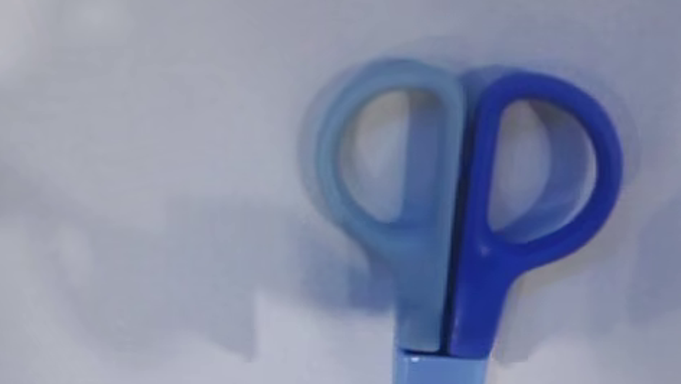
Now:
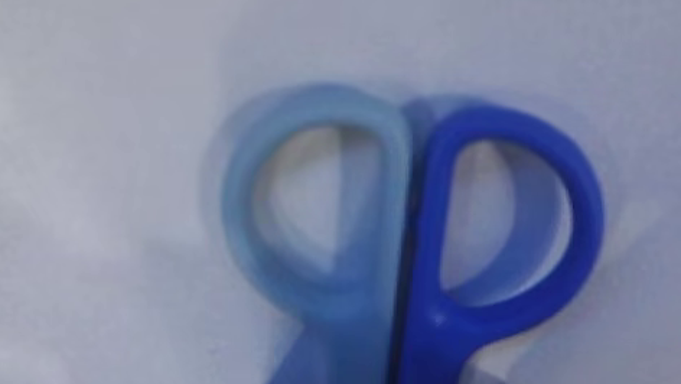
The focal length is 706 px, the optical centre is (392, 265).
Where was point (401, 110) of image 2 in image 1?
[458, 77]
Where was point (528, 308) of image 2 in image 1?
[561, 241]
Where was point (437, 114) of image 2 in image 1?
[487, 80]
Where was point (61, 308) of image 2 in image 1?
[185, 244]
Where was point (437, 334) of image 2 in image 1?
[486, 262]
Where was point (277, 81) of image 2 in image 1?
[360, 57]
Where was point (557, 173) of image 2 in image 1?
[584, 128]
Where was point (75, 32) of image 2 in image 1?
[208, 22]
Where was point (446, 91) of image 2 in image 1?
[493, 63]
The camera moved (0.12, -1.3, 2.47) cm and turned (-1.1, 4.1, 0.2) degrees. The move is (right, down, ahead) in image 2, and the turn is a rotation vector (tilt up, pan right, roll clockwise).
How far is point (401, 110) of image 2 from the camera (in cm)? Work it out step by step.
Same point in image 1: (458, 77)
Lens distortion: small
With the camera's turn undone = (458, 77) rotated by (1.1, -4.1, -0.2) degrees = (407, 63)
Shift in y = 63 - 110 = -47 px
Pixels from centre = 63 - 265 = -202 px
Depth = (focal length * move down - pixels from centre * move ahead) / shift = (706 * (-1.3) - (-202) * 2.47) / (-47) = (-917.8 - (-498.94)) / (-47) = -418.86 / (-47) = 8.9 cm
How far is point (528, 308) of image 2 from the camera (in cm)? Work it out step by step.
Same point in image 1: (561, 241)
Lens distortion: small
With the camera's turn undone = (561, 241) rotated by (1.1, -4.1, -0.2) degrees = (508, 227)
Shift in y = 227 - 308 = -81 px
Pixels from centre = 227 - 265 = -38 px
Depth = (focal length * move down - pixels from centre * move ahead) / shift = (706 * (-1.3) - (-38) * 2.47) / (-81) = (-917.8 - (-93.86)) / (-81) = -823.94 / (-81) = 10.2 cm
